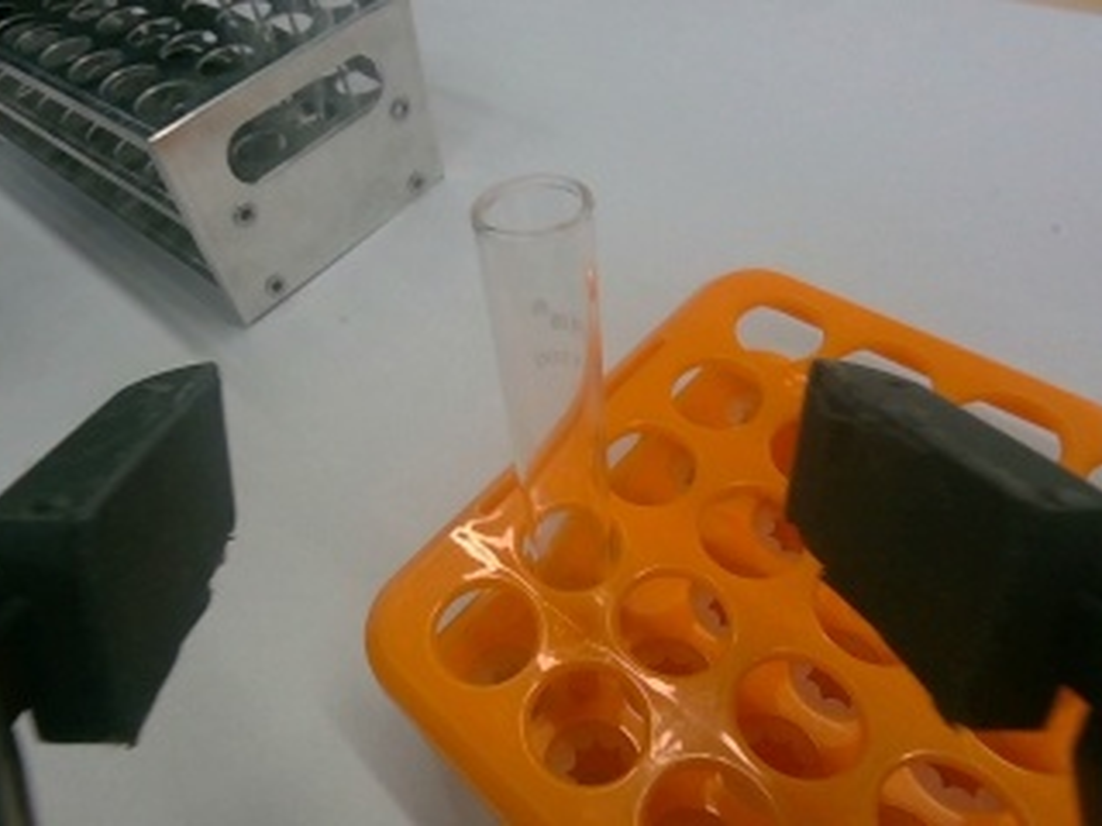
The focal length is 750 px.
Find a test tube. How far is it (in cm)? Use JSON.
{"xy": [535, 211], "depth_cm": 9.5}
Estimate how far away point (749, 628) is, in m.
0.12
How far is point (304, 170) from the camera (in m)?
0.25
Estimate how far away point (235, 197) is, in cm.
23.6
